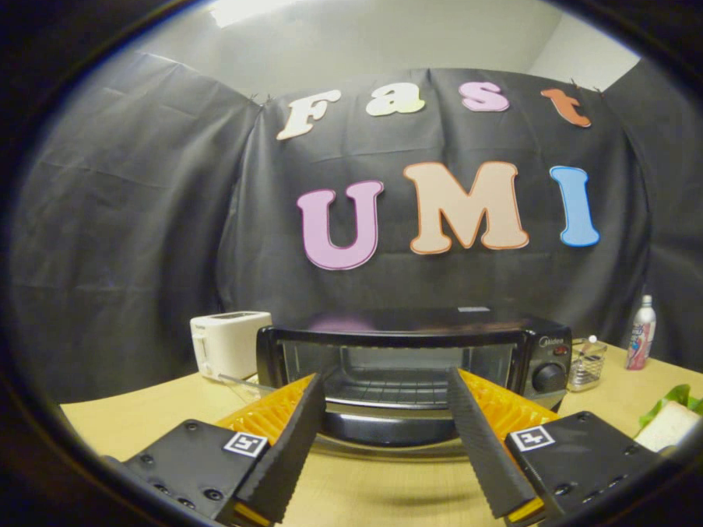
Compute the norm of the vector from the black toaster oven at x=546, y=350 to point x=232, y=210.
Around 106.7 cm.
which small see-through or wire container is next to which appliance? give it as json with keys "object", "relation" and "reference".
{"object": "small wire basket", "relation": "next to", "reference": "black oven"}
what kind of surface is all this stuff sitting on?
it's all on a light wood-coloured tabletop.
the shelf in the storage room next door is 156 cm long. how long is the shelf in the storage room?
the shelf in the storage room is 156 cm long.
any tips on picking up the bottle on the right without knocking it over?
grip it gently around the middle of its body and lift it straight up.
